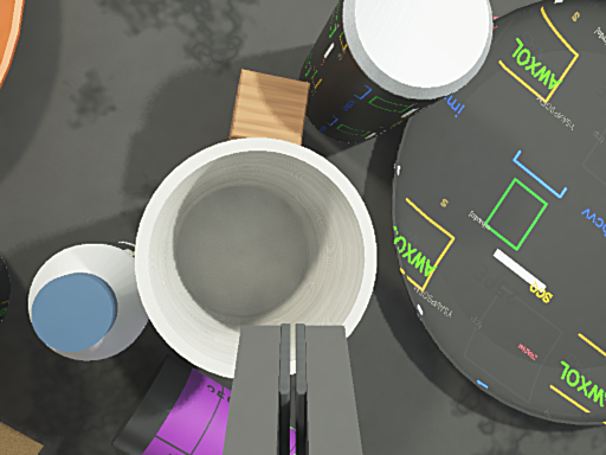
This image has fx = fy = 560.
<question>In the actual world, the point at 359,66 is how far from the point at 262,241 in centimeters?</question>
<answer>13cm.</answer>
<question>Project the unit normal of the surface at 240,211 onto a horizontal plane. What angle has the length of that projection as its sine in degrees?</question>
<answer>0 deg.</answer>
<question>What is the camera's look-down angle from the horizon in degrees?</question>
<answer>80 deg.</answer>
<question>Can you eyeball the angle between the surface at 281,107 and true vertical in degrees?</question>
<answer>90 deg.</answer>
